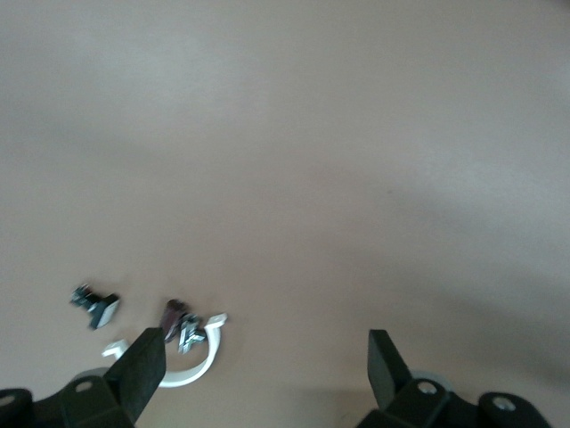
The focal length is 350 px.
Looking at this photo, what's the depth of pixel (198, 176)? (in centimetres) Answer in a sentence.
Measured from the camera, pixel (198, 176) is 47.9 cm away.
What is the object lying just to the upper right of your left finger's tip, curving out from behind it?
It is a white, curved, C-shaped piece that is partly hidden behind my left finger.
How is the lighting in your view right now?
The lighting is soft and somewhat dim, with faint pale reflections and diffuse shadows on the surface.
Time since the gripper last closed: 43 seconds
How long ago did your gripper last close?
43 seconds ago
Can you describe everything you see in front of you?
I see a mostly bare, beige-grey surface with a few small items grouped at the lower left, including a white curved piece and some dark and shiny metallic-looking parts. My two black gripper fingers reach in from the bottom corners.
